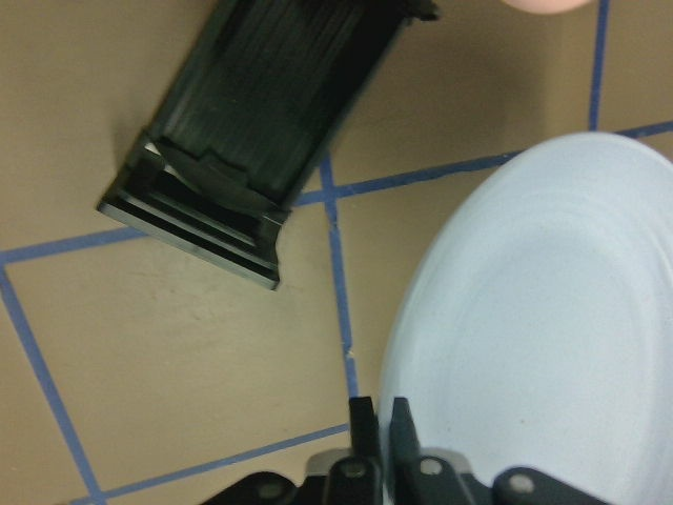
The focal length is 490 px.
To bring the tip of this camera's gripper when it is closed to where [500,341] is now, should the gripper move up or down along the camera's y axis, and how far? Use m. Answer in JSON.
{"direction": "up", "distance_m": 0.023}

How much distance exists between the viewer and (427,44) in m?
0.36

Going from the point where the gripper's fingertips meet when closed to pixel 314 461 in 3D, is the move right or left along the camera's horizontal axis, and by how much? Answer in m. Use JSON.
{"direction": "left", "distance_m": 0.019}

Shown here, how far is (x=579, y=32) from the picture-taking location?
0.39 meters

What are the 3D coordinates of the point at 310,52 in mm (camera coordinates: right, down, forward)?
(-20, -133, 325)

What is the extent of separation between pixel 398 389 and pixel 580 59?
0.37 meters

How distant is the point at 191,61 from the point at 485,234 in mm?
229

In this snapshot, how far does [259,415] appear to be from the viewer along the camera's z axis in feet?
1.49

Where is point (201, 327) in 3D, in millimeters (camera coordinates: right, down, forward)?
(-117, 64, 406)

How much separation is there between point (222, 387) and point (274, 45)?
0.29 metres

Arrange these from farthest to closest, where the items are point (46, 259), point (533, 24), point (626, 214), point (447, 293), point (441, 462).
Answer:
1. point (533, 24)
2. point (46, 259)
3. point (626, 214)
4. point (447, 293)
5. point (441, 462)

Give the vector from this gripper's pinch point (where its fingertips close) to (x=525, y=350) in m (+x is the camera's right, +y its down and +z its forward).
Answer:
(0.063, -0.018, 0.037)

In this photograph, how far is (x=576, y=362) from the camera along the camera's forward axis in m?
0.21

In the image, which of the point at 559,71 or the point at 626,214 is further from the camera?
the point at 559,71

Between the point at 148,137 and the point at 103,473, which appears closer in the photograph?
the point at 148,137

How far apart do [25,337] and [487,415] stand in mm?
349

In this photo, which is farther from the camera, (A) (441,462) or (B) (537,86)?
(B) (537,86)

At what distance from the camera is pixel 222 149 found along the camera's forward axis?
0.33m

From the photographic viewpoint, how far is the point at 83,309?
0.38m

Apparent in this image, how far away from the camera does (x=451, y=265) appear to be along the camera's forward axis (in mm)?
170

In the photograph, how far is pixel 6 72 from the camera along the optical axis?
11.94 inches

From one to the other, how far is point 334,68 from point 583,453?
0.27 metres

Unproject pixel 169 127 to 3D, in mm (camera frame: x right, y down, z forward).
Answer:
(-112, -81, 318)

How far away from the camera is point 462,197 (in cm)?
42.0

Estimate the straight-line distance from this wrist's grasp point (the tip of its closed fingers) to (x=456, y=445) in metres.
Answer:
0.05

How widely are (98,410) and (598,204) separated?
407 millimetres

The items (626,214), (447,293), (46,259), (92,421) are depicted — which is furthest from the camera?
(92,421)
